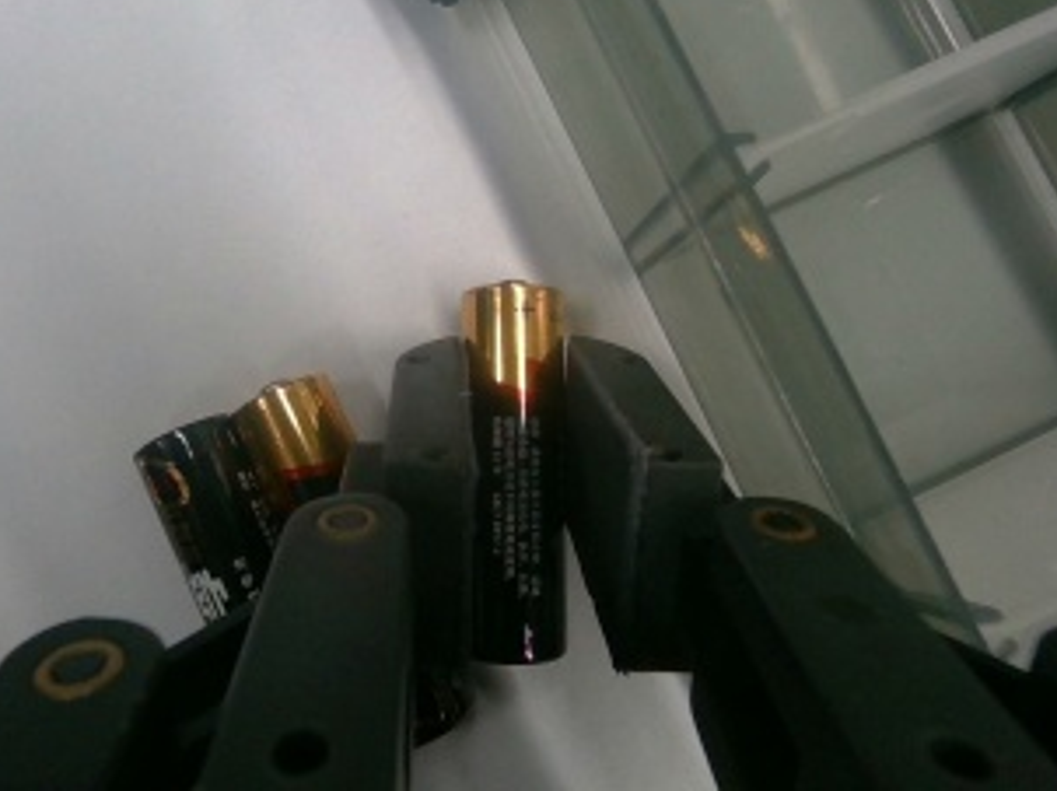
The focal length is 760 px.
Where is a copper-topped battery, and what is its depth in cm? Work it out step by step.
Pixel: (299, 432)
Edge pixels: (261, 464), (342, 410)
Size in the image = √((342 − 261)² + (464 − 410)²) = 97 px
Real size ≈ 1.3 cm
Depth = focal length × real size / size in the image = 760 × 1.3 / 97 = 10.2 cm
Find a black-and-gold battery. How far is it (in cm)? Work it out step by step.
Pixel: (204, 484)
Edge pixels: (170, 535), (264, 496)
Size in the image = √((264 − 170)² + (535 − 496)²) = 102 px
Real size ≈ 1.3 cm
Depth = focal length × real size / size in the image = 760 × 1.3 / 102 = 9.7 cm
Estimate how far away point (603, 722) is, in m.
0.108
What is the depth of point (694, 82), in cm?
7.3
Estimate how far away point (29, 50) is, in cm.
11.7
